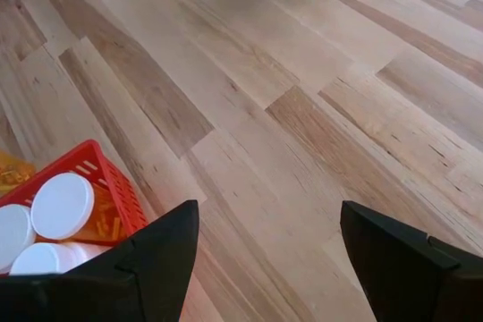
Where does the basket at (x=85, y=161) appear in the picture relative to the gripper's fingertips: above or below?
above

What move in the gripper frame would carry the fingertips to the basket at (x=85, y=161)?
14.0 centimeters left, 2.6 centimeters down, 11.9 centimeters forward

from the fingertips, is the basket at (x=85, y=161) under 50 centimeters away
yes

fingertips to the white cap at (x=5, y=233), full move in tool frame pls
17.6 centimeters left, 6.0 centimeters down, 7.0 centimeters forward

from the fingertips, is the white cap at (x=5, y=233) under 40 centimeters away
yes

